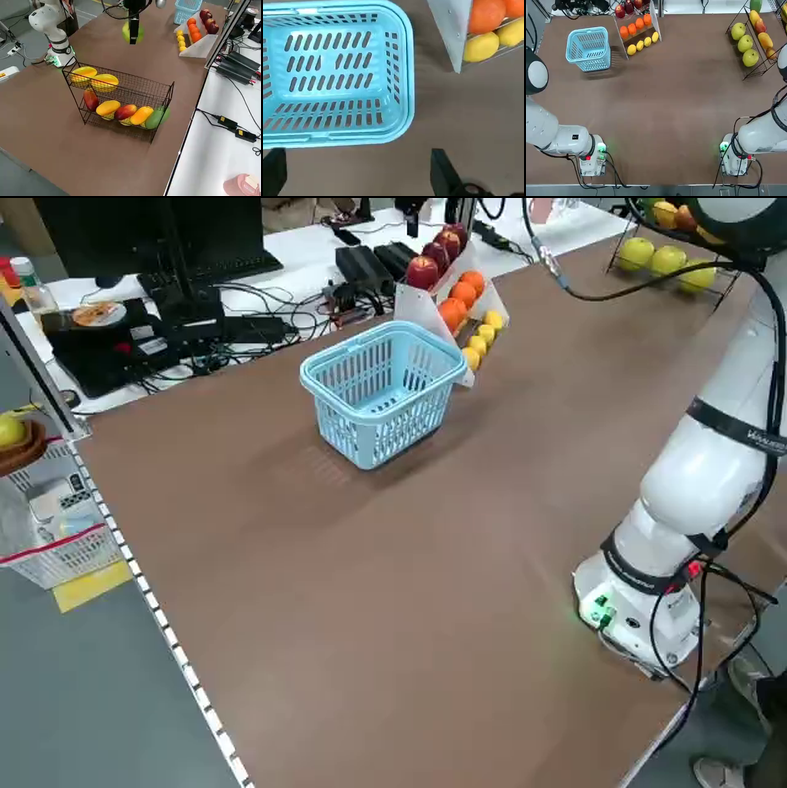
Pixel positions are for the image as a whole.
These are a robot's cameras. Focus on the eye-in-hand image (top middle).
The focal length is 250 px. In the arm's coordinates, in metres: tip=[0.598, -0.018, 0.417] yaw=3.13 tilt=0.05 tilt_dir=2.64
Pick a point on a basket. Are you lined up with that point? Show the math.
Basket: at (308, 76)
Spot straight below the gripper: (365, 67)
Offset right in the image ≈ -0.130 m
Offset up in the image ≈ -0.019 m
Image right, in the arm's axes = (cos(yaw), sin(yaw)) = (cos(3.13), sin(3.13)) = (-1.000, 0.012)
Image up, in the arm's axes = (-sin(yaw), cos(yaw)) = (-0.012, -1.000)
Move = offset right × image right + offset up × image up = -0.130 × (-1.000, 0.012) + (-0.019) × (-0.012, -1.000) = (0.130, 0.017) m
New position = tip + move = (0.598, -0.018) + (0.130, 0.017) = (0.728, -0.001) m
Distance to move = √(0.130² + 0.017²) = 0.131 m
Lined up (within 0.02 m)? 0.131 ≥ 0.02, so no
